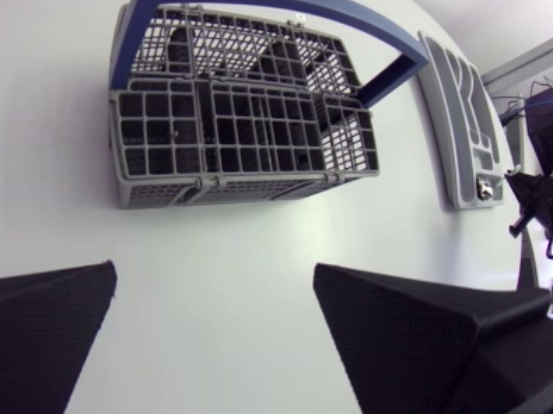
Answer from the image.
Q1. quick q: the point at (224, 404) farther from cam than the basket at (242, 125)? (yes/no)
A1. yes

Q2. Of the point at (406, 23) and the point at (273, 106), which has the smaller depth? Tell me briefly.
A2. the point at (273, 106)

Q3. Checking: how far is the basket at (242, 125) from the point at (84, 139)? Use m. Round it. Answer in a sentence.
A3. That's roughly 0.17 m.

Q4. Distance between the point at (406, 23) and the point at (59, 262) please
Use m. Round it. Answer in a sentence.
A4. That's roughly 0.82 m.

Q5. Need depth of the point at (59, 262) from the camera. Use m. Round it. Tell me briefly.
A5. 0.24 m or so.

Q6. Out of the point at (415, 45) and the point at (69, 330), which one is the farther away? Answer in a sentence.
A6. The point at (415, 45) is further away.

